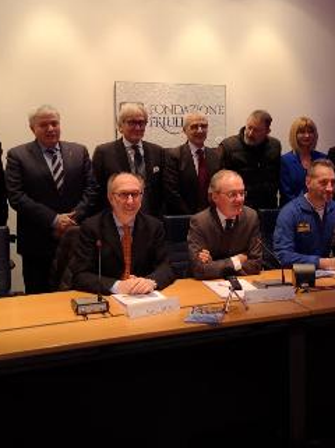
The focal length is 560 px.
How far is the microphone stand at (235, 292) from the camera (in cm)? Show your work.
Edge pixels: (228, 278), (228, 312)
Physical size parallel to the image plane ≈ 14.7 cm
Size in the image = 312 - 278 = 34 px
Depth = focal length * physical size / size in the image = 560 * 14.7 / 34 = 242.1 cm
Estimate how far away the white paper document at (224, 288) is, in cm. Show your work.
Edge pixels: (210, 289), (255, 286)
Physical size parallel to the image plane ≈ 21.0 cm
Size in the image = sqrt((255 - 210)^2 + (289 - 286)^2) = 45 px
Depth = focal length * physical size / size in the image = 560 * 21.0 / 45 = 261.3 cm
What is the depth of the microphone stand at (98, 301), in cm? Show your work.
Edge pixels: (97, 240), (105, 313)
Physical size parallel to the image plane ≈ 29.4 cm
Size in the image = sqrt((105 - 97)^2 + (313 - 240)^2) = 73 px
Depth = focal length * physical size / size in the image = 560 * 29.4 / 73 = 225.5 cm
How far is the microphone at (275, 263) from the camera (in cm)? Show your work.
Edge pixels: (261, 236), (282, 284)
Physical size parallel to the image plane ≈ 23.9 cm
Size in the image = sqrt((282 - 261)^2 + (284 - 236)^2) = 52 px
Depth = focal length * physical size / size in the image = 560 * 23.9 / 52 = 257.4 cm
